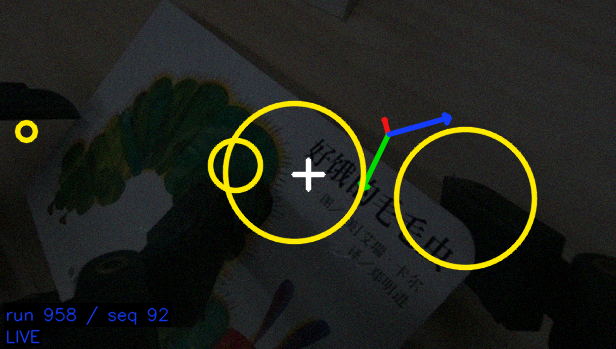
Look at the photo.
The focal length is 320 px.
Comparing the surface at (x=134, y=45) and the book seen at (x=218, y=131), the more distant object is the surface at (x=134, y=45).
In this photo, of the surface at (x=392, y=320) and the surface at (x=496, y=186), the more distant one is the surface at (x=496, y=186).
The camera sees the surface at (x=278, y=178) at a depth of 0.107 m.
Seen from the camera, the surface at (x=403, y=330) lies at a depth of 0.080 m.
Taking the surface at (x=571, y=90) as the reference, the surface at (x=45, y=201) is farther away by 0.074 m.
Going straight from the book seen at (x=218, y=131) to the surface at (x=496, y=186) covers 0.109 m.
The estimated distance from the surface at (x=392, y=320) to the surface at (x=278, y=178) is 0.055 m.
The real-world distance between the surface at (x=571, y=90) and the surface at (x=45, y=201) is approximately 0.260 m.
